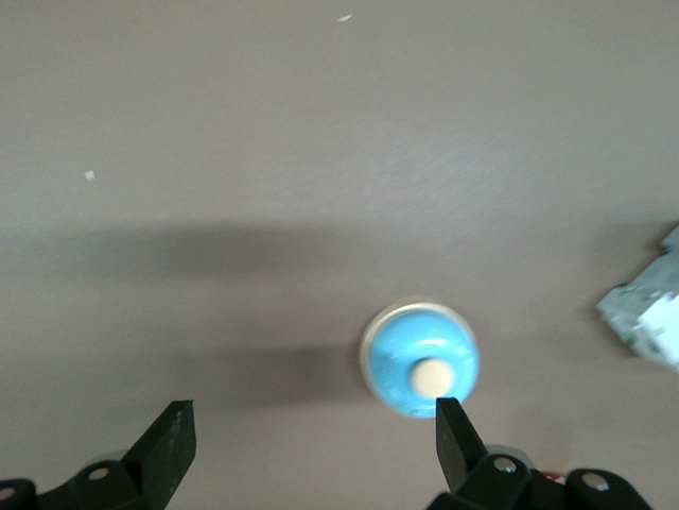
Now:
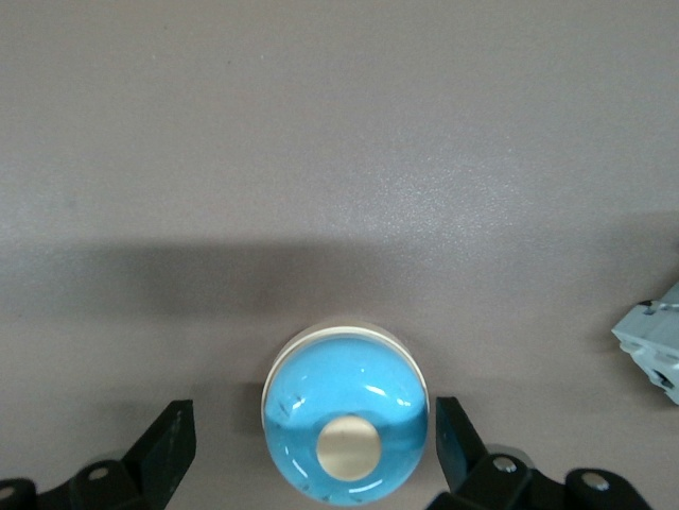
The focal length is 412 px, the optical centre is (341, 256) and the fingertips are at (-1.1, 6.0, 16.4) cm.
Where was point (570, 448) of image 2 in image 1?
[565, 385]
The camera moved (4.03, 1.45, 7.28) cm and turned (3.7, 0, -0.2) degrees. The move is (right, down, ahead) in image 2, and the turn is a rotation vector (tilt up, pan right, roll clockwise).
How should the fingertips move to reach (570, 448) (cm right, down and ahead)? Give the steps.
In image 1: (565, 385)
Lens distortion: small
Corrected for the turn = (565, 385) rotated by (-3.7, 0, 0.2) degrees = (570, 416)
Disparity in y = 416 - 448 = -32 px
Pixels from centre = 416 - 256 = 160 px
Depth = (focal length · move down - pixels from centre · move ahead) / disparity = (412 · 1.45 - 160 · 7.28) / (-32) = (597.4 - 1164.8) / (-32) = -567.4 / (-32) = 17.7 cm
Right of the camera ≈ 10.0 cm
Down from the camera ≈ 8.3 cm
Offset = (right, down, depth) - fingertips = (10.0, 8.3, 17.7) - (-1.1, 6.0, 16.4) = (11.1, 2.3, 1.3) cm
Would the fingertips close on that exact spot? no
